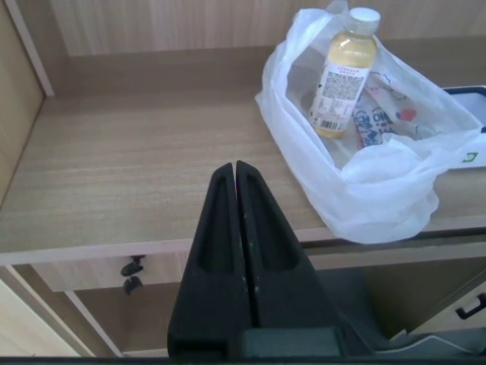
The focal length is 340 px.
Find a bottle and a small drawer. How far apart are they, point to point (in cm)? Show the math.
Bottle: at (353, 46), depth ~ 42.2 cm
Small drawer: at (83, 274), depth ~ 46.0 cm
Offset in the image plane ~ 46.4 cm
Depth offset = 46.0 - 42.2 = 3.8 cm
Distance = sqrt(offset in the image plane**2 + depth offset**2) = sqrt(46.4**2 + 3.8**2) = 46.6 cm
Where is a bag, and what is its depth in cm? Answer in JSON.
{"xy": [367, 186], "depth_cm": 33.5}
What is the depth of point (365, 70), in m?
0.43
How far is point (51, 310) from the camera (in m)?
0.56
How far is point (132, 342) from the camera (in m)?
0.85
